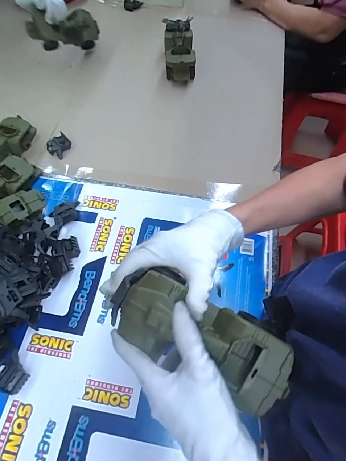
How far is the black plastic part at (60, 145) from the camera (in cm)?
69.7
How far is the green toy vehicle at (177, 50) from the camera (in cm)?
79.1
